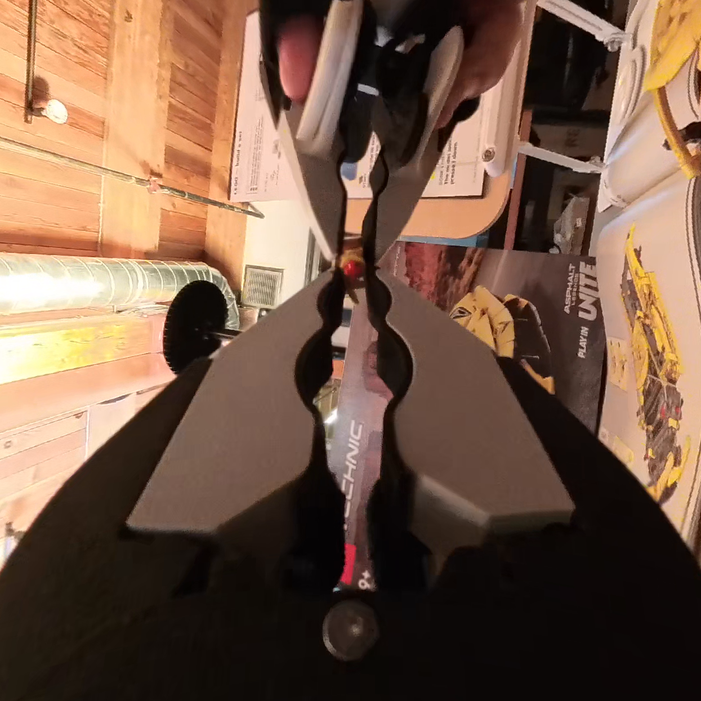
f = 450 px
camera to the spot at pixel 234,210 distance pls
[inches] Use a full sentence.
From the lens, the spot at pixel 234,210 is about 151.5 in away.
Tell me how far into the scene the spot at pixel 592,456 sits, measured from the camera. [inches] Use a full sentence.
The camera is separated from the spot at pixel 592,456 by 2.9 in.
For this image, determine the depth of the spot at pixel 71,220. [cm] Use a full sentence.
Looking through the camera, the spot at pixel 71,220 is about 298.1 cm away.
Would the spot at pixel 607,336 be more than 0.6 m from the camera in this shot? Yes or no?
No.
